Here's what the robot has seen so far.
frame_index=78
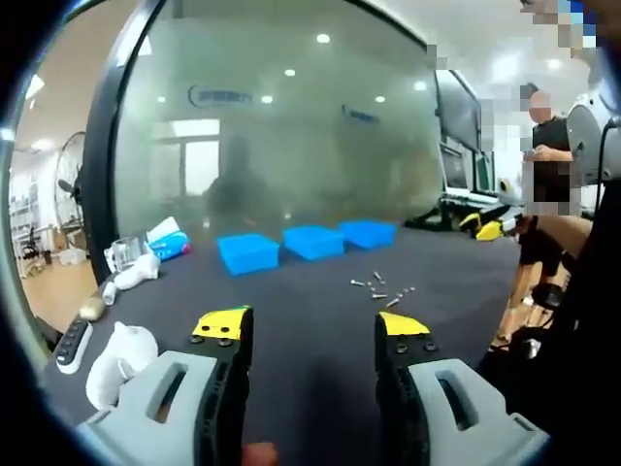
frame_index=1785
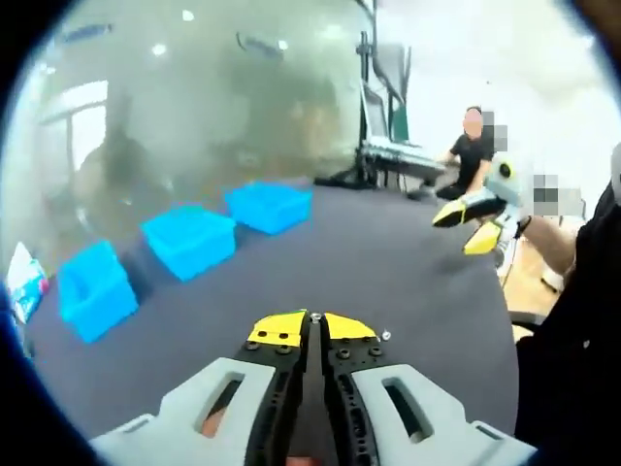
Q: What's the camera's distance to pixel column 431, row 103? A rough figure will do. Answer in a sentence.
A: The distance from the camera to pixel column 431, row 103 is 1810 millimetres.
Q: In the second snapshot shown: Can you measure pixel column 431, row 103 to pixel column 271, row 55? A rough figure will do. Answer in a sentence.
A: Measured point to point, pixel column 431, row 103 and pixel column 271, row 55 are 2104 millimetres apart.
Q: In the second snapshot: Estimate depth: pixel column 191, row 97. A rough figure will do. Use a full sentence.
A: The camera's distance to pixel column 191, row 97 comes out to 387 millimetres.
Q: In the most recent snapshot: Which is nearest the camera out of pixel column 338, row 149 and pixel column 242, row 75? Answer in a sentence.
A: When pixel column 338, row 149 and pixel column 242, row 75 are compared by distance to the camera, the closer is pixel column 242, row 75.
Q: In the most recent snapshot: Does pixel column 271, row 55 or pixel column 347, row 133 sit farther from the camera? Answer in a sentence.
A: Ranking pixel column 271, row 55 and pixel column 347, row 133 by depth, the farther comes out as pixel column 347, row 133.
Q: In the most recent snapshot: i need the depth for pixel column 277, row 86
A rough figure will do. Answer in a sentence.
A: In camera coordinates, pixel column 277, row 86 has a depth of 632 millimetres.
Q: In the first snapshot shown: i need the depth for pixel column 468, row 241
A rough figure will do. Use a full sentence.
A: The camera's distance to pixel column 468, row 241 comes out to 582 millimetres.
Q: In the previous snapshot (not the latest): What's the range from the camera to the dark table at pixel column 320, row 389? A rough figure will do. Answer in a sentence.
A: Relative to the camera, the dark table at pixel column 320, row 389 sits at a depth of 145 millimetres.
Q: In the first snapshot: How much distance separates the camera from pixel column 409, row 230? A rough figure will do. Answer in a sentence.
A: Relative to the camera, pixel column 409, row 230 sits at a depth of 840 millimetres.
